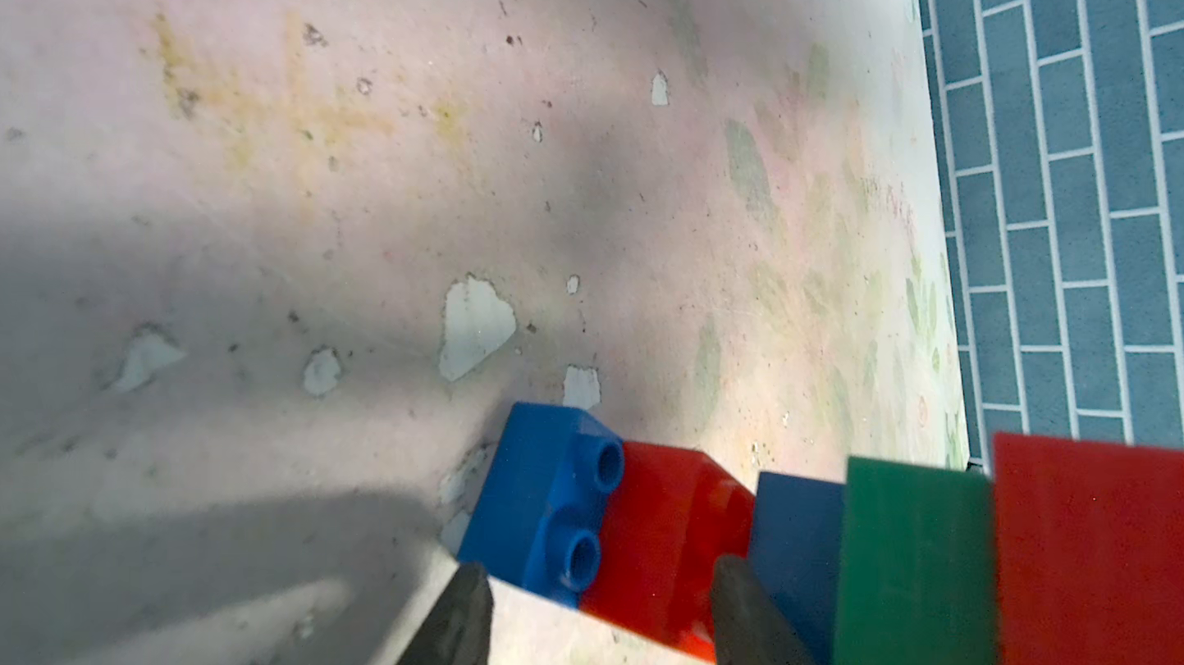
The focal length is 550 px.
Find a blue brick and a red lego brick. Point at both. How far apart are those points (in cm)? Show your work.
Blue brick: at (552, 480), depth ≈ 10.1 cm
Red lego brick: at (678, 514), depth ≈ 10.1 cm
Difference across the image ≈ 2.4 cm
Depth difference = 10.1 - 10.1 = 0.0 cm
Total distance = sqrt(difference across the image^2 + depth difference^2) = sqrt(2.4^2 + 0.0^2) = 2.4 cm
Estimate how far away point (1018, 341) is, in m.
0.63
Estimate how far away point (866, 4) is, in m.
0.38
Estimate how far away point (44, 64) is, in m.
0.07
